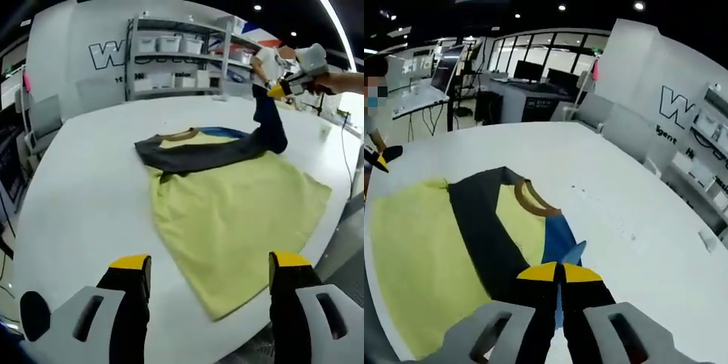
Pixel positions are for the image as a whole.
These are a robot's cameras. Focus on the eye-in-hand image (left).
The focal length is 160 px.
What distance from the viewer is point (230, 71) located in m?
2.933

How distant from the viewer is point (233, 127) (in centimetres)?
55.8

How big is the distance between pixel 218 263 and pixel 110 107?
1.078 m

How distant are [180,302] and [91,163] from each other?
35.8 cm

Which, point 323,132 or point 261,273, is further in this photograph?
point 323,132

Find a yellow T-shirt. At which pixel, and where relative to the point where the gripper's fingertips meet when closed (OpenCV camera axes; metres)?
(227,212), offset (0.051, -0.004, 0.110)

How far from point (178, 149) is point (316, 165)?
1.327ft

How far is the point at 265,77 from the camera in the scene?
1.320m

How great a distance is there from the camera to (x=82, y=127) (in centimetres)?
62.0

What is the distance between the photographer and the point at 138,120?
0.608 metres

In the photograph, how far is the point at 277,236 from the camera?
0.194 m

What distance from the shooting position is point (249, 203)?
0.247 metres

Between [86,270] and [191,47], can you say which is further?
[191,47]

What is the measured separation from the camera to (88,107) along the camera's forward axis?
4.753ft

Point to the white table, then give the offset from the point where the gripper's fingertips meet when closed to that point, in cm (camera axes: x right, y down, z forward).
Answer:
(84, 198), offset (-20.3, -2.1, 14.1)

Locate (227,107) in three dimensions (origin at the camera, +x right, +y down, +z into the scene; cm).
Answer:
(26.0, -44.7, 85.8)

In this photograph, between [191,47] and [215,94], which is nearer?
[191,47]

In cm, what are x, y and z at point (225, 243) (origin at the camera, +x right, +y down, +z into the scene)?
(5.5, 8.0, 19.4)

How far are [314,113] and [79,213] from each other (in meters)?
2.452

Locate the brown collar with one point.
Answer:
[181, 136]
